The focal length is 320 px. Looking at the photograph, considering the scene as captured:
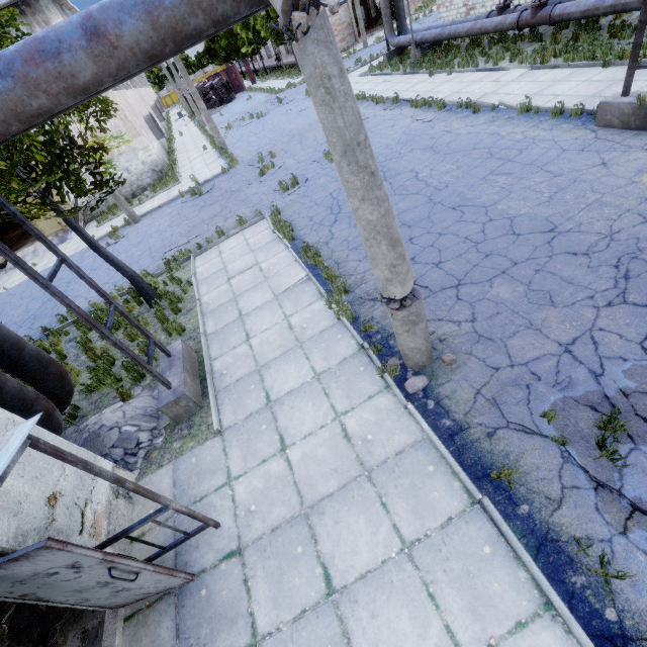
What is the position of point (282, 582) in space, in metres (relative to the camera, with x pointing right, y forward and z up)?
(-0.51, 4.00, -3.20)

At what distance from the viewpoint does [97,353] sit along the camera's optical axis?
30.5ft

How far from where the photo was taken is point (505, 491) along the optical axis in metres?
3.82

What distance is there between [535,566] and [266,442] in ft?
12.5

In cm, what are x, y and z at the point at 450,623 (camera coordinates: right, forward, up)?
(128, 325, -301)

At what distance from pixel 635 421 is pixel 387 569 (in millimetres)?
3391

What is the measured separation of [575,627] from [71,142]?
38.4ft

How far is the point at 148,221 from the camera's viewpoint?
1733 cm

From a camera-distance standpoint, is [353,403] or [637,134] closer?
[353,403]

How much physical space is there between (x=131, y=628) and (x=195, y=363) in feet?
14.5

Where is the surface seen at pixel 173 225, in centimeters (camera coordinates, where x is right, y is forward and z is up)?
(-710, 1530, 461)

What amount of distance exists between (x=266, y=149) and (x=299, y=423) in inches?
720

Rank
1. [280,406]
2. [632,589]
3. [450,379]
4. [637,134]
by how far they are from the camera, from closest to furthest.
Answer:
1. [632,589]
2. [450,379]
3. [280,406]
4. [637,134]

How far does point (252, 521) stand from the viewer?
4.64m

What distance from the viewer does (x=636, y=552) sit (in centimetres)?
314

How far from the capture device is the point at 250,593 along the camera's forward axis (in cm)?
404

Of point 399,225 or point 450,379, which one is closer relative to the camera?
point 450,379

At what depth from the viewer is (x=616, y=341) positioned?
4551 mm

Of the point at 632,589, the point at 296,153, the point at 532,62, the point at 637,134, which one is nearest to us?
the point at 632,589

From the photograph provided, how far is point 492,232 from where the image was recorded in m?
7.03

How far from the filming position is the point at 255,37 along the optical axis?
48.4 meters

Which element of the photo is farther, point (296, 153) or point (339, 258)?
point (296, 153)

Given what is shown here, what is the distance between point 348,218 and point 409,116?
7.80 meters
